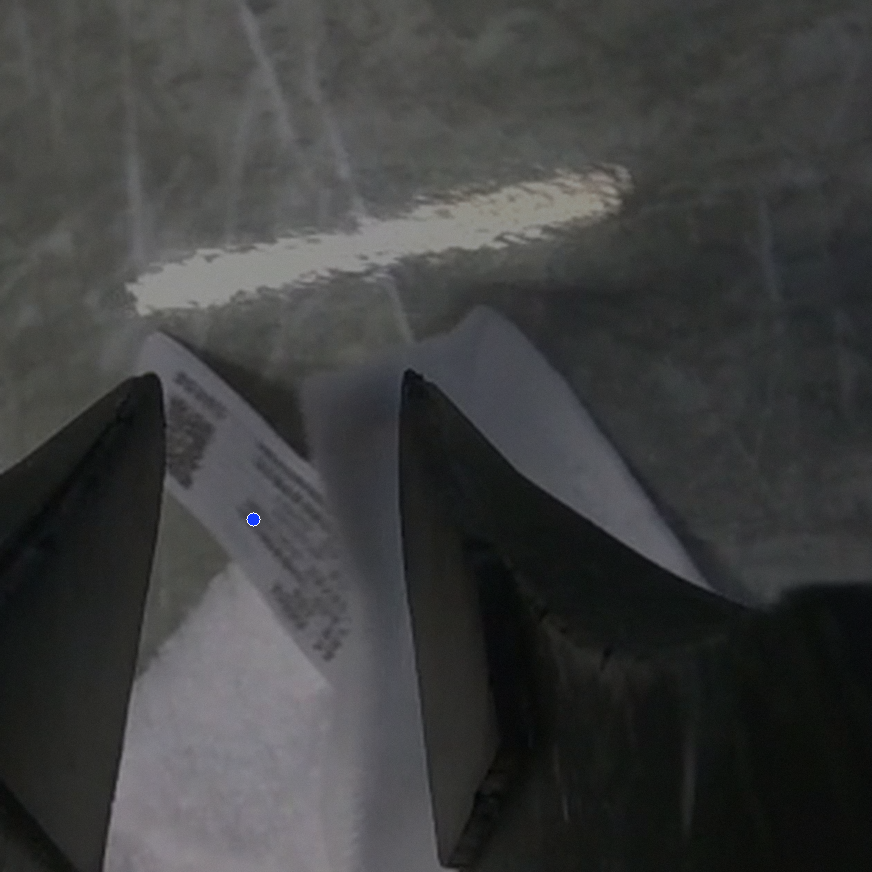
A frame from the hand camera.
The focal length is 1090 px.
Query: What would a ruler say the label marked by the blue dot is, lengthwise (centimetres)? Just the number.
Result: 6.9
